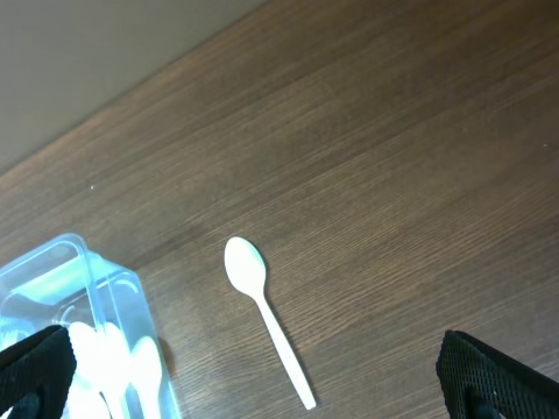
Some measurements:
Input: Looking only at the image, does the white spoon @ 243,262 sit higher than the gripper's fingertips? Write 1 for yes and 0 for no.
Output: 1
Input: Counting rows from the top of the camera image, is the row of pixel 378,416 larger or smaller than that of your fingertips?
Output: larger
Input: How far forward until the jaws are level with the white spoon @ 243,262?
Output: around 243mm
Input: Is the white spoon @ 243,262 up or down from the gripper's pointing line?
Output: down
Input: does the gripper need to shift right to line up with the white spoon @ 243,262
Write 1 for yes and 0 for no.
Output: 0
